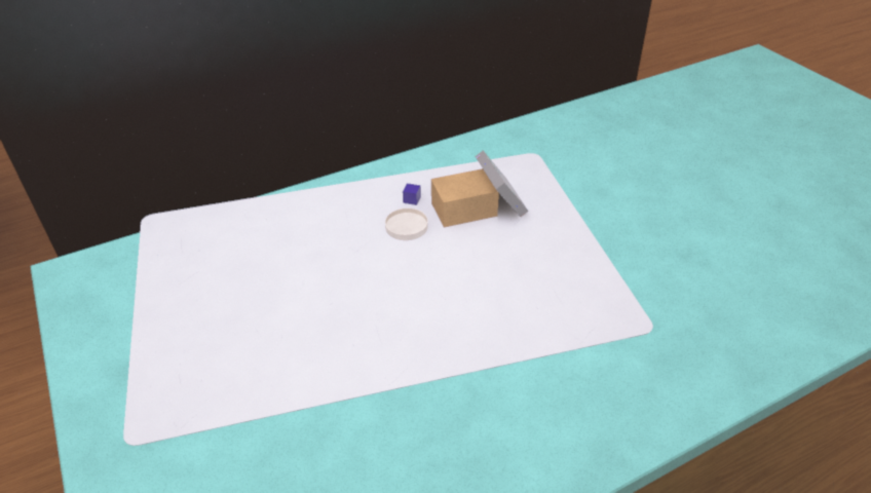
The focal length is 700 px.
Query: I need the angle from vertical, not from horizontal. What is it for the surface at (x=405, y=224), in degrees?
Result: About 90°
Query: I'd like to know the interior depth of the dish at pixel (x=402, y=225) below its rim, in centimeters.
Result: About 0.8 cm
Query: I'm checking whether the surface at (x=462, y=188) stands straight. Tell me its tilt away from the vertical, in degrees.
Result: About 90°
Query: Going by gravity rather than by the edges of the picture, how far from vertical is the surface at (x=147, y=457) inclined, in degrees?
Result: About 90°
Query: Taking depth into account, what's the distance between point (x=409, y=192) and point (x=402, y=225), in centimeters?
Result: About 5.7 cm
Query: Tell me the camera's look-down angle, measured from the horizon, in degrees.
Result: About 41°
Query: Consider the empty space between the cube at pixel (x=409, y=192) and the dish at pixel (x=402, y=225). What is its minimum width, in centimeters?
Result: About 2.1 cm
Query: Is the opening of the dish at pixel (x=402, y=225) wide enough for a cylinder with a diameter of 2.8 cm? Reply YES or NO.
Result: YES
